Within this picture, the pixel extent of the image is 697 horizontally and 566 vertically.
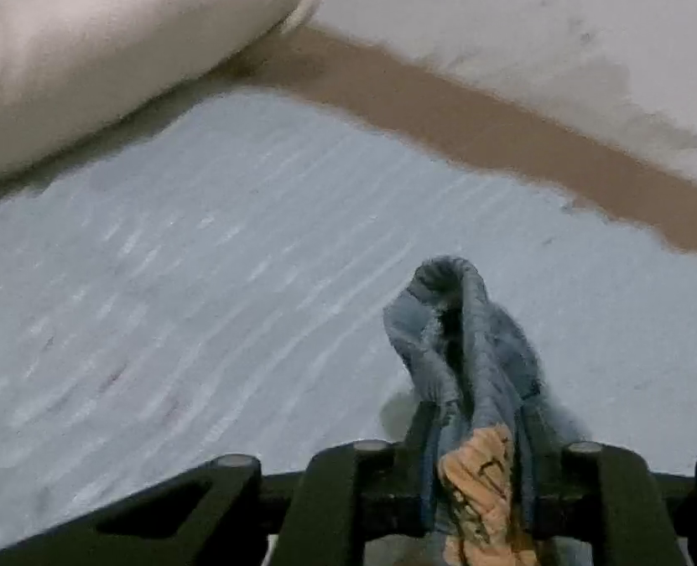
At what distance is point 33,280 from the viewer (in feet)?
1.011

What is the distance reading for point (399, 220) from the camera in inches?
19.29

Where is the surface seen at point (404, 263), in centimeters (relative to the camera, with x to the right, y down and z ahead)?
(3.9, -1.3, 43.0)

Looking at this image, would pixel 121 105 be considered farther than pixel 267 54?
No

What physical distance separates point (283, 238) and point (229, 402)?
0.555ft

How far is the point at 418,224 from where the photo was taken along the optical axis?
490mm

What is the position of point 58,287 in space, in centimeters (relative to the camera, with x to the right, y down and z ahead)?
(-15.8, 0.3, 31.0)

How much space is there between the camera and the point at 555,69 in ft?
4.318

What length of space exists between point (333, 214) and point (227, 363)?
206mm

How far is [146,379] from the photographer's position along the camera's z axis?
27.1cm

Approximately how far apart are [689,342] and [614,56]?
1.044 meters

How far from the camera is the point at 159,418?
0.827 feet

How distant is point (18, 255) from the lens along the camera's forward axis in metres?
0.323

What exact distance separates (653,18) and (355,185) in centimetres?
105.3

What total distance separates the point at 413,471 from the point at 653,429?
28.4cm

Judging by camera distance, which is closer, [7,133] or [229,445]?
[229,445]

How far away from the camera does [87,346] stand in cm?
27.8

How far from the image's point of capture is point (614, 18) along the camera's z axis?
121.3 centimetres

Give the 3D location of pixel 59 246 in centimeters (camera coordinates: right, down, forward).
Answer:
(-17.5, -2.1, 34.3)

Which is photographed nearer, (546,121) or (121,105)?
(121,105)

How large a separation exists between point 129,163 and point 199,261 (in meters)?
0.145

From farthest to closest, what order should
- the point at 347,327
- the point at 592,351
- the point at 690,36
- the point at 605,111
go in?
the point at 605,111 → the point at 690,36 → the point at 592,351 → the point at 347,327

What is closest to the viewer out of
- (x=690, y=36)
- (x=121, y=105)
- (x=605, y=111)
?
(x=121, y=105)
